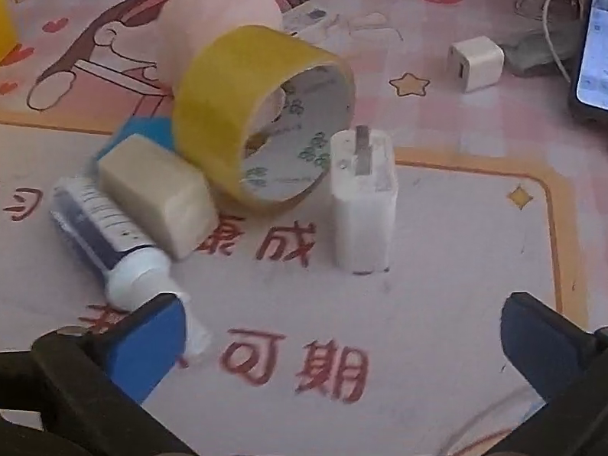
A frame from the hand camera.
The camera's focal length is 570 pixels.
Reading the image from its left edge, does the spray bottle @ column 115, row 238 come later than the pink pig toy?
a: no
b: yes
a: no

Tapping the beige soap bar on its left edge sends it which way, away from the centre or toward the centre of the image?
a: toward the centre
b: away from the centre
a: toward the centre

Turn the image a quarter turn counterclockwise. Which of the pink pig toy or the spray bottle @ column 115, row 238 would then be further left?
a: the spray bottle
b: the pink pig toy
b: the pink pig toy

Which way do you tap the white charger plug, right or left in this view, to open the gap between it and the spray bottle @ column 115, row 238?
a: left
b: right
b: right

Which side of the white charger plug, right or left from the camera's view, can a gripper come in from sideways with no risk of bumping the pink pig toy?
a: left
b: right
b: right

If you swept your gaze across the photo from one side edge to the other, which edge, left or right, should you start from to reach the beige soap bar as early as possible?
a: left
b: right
a: left

